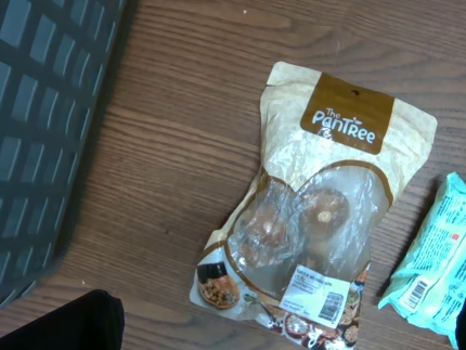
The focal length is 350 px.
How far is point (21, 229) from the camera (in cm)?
22.8
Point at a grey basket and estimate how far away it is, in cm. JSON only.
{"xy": [30, 50], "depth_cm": 19.4}
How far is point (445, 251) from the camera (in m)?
0.29
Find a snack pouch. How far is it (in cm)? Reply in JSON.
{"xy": [281, 274], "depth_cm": 27.9}
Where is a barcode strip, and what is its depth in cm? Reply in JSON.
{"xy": [329, 312], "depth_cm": 27.7}
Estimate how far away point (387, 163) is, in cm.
28.5
